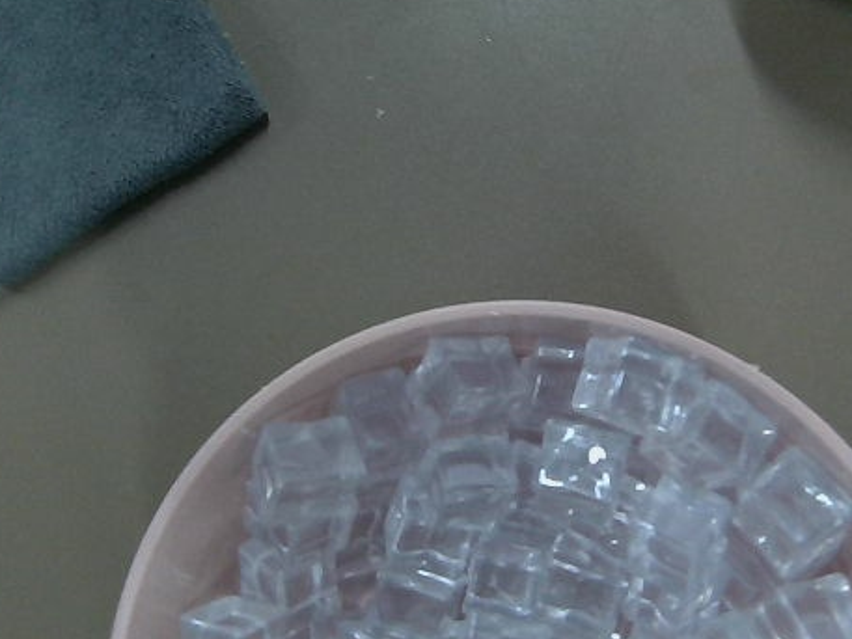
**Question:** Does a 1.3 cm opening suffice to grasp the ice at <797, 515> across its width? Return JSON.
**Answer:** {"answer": false}

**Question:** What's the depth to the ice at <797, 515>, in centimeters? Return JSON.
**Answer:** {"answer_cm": 21.0}

